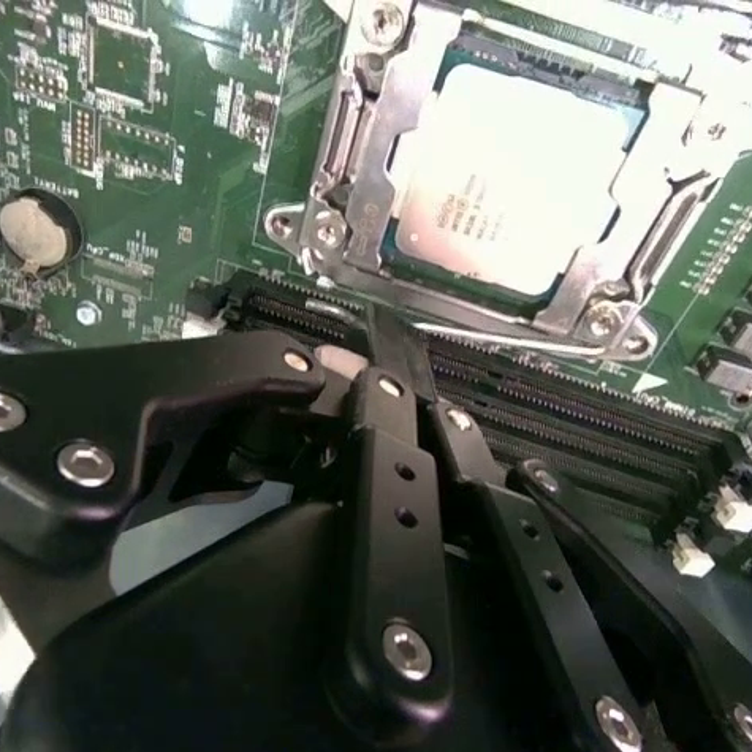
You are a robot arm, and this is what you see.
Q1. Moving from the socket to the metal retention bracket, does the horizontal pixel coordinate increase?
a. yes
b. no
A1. a. yes

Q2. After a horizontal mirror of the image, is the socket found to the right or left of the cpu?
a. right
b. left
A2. a. right

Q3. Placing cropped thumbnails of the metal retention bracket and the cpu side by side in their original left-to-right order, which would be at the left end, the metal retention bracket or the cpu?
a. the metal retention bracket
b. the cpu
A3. b. the cpu

